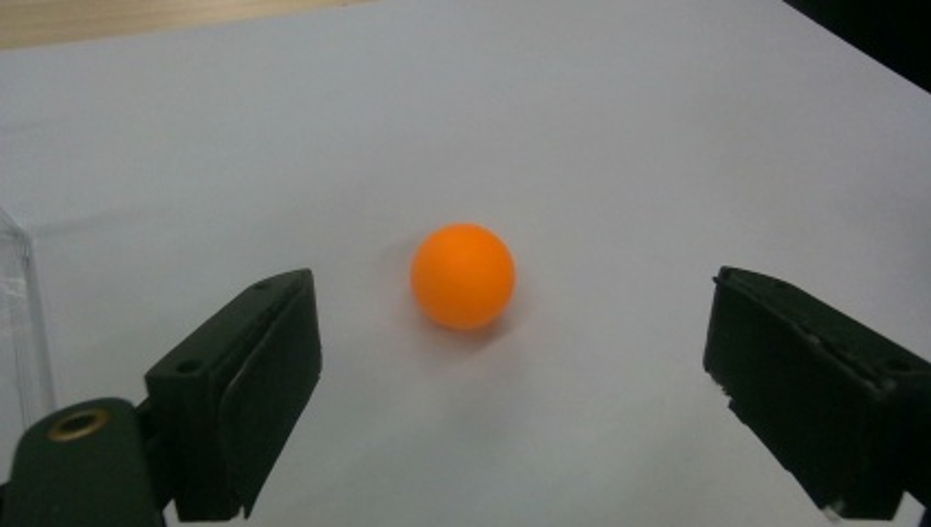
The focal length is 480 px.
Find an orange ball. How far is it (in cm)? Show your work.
Position in the image: (462, 277)
Edges: (463, 225), (463, 332)
Span in the image = 332 - 225 = 107 px
Real span ≈ 4.0 cm
Depth = focal length × real span / span in the image = 480 × 4.0 / 107 = 17.9 cm
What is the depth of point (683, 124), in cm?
30.2
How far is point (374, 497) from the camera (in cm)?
15.3
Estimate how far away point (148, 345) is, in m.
0.17
